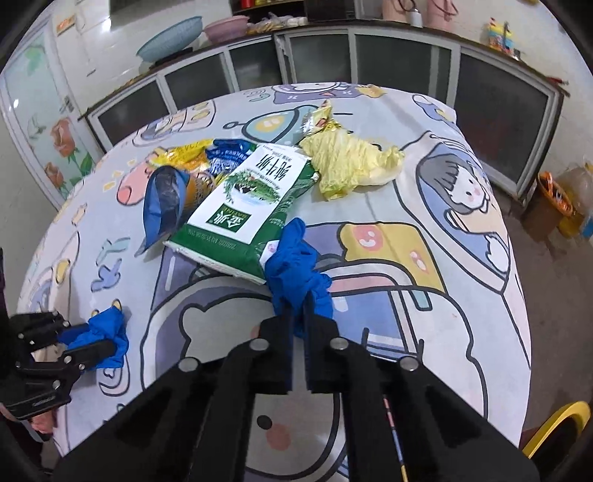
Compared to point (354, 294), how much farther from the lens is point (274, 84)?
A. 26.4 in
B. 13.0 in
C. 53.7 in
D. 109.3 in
C
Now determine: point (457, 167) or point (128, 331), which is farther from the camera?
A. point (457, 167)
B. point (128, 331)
A
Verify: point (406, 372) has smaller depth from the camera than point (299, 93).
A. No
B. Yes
B
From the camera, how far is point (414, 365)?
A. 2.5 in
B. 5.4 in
A
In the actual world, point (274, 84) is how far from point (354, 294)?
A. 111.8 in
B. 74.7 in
B
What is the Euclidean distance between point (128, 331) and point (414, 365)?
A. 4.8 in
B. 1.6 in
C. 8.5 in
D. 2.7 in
C
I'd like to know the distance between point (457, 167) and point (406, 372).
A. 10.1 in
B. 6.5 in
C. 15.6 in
A
